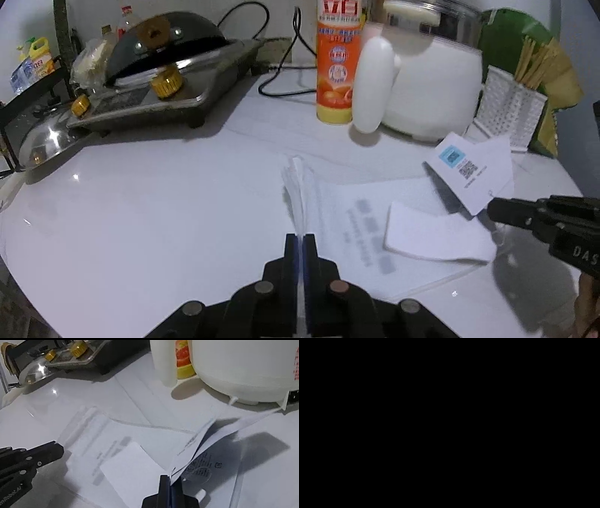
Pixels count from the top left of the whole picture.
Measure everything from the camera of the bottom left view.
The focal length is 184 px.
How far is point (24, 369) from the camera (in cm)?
53.5
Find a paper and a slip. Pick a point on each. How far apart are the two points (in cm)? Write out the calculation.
Paper: at (212, 438), depth ≈ 12.1 cm
Slip: at (130, 468), depth ≈ 18.2 cm
Offset in the image plane ≈ 7.6 cm
Depth offset = 18.2 - 12.1 = 6.1 cm
Distance = sqrt(offset in the image plane^2 + depth offset^2) = sqrt(7.6^2 + 6.1^2) = 9.7 cm
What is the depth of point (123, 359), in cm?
42.5
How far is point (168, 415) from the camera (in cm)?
23.0
